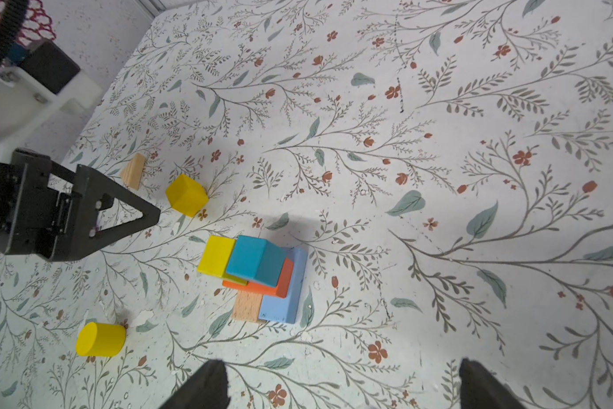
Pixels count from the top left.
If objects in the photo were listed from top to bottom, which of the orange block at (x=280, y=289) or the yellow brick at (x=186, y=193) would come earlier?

the yellow brick

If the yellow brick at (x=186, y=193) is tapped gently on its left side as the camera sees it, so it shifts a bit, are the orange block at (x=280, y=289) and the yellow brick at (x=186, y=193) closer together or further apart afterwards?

closer together

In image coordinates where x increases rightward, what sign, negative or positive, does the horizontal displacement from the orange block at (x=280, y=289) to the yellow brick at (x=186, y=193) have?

negative

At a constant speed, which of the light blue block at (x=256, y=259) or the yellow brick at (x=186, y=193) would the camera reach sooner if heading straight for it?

the light blue block

